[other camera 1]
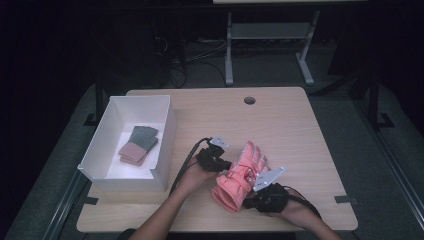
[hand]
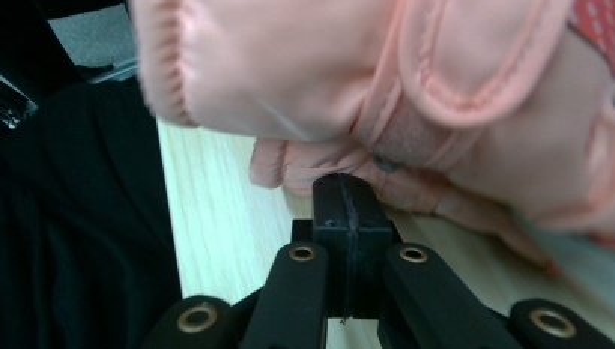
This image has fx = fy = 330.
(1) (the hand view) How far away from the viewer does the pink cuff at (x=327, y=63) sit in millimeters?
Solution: 78 mm
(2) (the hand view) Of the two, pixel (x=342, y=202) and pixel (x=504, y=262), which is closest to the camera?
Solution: pixel (x=342, y=202)
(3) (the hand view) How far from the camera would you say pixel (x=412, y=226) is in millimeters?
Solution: 118 mm
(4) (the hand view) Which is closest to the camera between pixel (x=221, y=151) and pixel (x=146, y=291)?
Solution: pixel (x=221, y=151)
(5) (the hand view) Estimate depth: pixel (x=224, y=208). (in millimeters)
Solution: 138 mm
